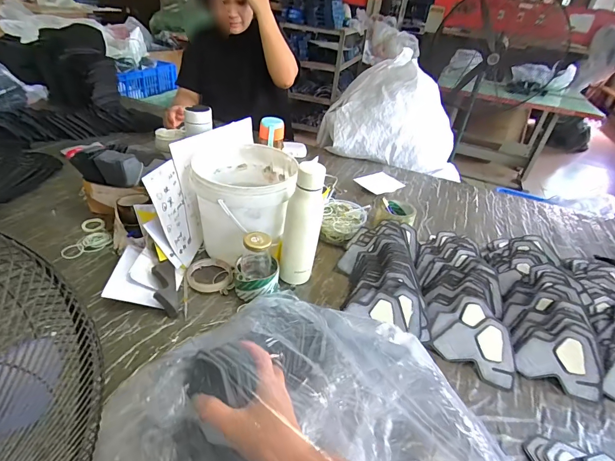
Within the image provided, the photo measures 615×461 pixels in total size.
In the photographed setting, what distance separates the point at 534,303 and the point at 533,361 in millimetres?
105

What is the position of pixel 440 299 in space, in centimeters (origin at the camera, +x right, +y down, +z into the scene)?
(24.4, 12.7, 64.6)

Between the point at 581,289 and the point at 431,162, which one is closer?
the point at 581,289

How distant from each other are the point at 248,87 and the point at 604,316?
126.1 centimetres

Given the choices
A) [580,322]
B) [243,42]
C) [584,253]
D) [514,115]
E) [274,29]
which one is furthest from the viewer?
[514,115]

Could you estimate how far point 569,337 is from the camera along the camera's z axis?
57.8 cm

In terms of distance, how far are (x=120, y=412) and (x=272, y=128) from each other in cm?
69.5

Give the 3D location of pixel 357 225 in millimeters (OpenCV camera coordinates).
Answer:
(116, -11, 814)

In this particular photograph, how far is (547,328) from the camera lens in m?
0.60

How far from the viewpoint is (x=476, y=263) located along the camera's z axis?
0.68 m

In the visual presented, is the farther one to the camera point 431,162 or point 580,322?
point 431,162

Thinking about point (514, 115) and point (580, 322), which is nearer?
point (580, 322)

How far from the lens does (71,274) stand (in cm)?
65.6

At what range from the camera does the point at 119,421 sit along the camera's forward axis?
353 mm

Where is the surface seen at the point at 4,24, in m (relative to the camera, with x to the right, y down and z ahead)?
(-1.174, -0.797, 1.349)

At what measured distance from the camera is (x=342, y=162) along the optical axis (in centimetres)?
118.0

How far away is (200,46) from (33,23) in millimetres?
734

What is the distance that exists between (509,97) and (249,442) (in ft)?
7.68

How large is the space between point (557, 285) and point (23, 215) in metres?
1.11

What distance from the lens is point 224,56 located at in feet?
4.31

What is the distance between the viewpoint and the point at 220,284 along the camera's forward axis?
66.8 cm

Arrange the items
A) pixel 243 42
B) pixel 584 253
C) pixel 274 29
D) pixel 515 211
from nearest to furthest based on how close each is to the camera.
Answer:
pixel 584 253
pixel 515 211
pixel 274 29
pixel 243 42

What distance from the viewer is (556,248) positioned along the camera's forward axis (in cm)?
92.0
